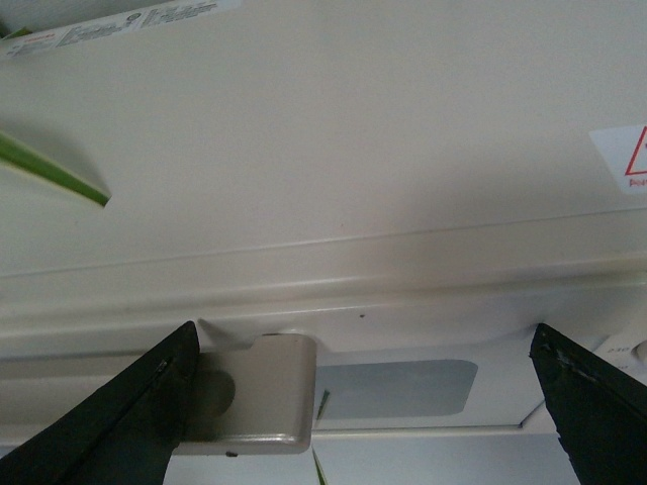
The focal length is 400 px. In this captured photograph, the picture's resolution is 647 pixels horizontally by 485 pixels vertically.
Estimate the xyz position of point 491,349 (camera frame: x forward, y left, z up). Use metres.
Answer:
(0.112, -0.047, -0.029)

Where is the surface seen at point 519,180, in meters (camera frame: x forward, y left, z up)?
(0.100, -0.049, 0.017)

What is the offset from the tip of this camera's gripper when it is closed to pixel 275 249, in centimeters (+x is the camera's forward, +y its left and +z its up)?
(0.1, 2.0, 2.2)

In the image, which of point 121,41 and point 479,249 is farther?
point 121,41

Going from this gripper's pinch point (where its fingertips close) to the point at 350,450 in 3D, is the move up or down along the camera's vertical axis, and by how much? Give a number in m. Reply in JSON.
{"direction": "down", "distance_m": 0.106}

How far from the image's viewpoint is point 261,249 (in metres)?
0.103

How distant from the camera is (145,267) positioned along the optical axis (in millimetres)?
106

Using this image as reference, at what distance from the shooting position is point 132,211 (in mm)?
119

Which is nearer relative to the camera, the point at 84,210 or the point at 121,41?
the point at 84,210

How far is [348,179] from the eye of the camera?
0.109 m

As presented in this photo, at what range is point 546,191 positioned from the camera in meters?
0.097

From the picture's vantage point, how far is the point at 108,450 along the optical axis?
66 mm

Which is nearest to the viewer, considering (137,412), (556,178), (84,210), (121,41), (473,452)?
(137,412)

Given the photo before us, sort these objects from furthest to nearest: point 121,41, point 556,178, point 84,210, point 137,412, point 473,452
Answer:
point 473,452, point 121,41, point 84,210, point 556,178, point 137,412

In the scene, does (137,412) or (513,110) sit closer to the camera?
(137,412)

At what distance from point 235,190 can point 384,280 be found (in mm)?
51

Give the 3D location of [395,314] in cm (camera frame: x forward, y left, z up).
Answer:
(9.6, -1.7, -1.6)

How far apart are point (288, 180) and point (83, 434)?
0.075 meters

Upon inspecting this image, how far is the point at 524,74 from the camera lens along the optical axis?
0.120 meters

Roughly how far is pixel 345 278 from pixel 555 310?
0.050 meters

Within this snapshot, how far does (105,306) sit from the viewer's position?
103mm

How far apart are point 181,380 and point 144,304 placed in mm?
24

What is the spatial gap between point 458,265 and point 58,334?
104 millimetres

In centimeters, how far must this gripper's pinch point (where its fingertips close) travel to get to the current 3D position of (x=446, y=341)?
2.7

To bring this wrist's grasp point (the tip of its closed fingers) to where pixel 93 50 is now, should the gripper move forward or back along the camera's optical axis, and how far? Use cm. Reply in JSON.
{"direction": "forward", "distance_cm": 9.5}

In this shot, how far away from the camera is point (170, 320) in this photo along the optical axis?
0.101 m

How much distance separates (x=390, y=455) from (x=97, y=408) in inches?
8.61
